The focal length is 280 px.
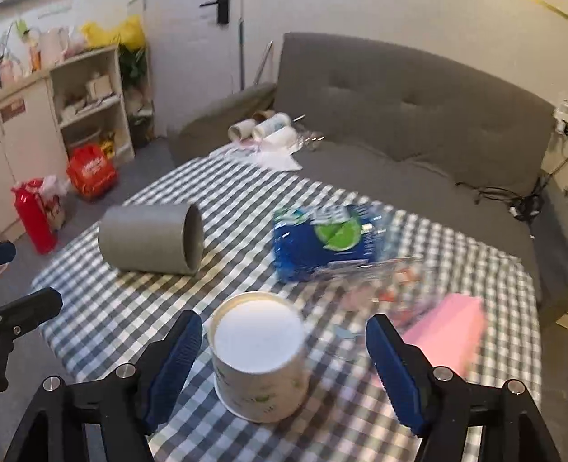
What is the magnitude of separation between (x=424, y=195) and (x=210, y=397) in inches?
32.79

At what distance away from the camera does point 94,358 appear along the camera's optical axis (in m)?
0.190

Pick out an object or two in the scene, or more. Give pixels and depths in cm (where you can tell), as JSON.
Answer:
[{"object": "cabinet", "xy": [14, 108]}, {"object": "cup", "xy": [259, 375], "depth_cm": 12.6}, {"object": "checked table", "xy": [330, 459], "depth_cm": 14.5}, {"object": "blue bottle", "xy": [326, 242], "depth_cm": 24.0}]

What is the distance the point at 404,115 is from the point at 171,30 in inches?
59.23

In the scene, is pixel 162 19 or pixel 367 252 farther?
pixel 162 19

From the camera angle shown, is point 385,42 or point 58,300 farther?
point 385,42

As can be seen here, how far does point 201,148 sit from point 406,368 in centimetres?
99.5

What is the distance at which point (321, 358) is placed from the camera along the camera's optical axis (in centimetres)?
21.1

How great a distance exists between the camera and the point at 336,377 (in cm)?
19.8

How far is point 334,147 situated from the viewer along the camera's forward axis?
1022 millimetres

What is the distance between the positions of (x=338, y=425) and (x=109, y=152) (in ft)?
6.170

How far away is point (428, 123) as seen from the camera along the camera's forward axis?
882 mm

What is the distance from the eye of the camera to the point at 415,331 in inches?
7.04

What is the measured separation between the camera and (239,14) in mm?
1102

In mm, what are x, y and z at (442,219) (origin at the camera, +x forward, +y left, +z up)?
(708, -455, 37)

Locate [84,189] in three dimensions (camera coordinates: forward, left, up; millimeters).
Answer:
(1218, 1083, 237)

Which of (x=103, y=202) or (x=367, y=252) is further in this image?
(x=103, y=202)

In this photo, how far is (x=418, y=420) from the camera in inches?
2.13
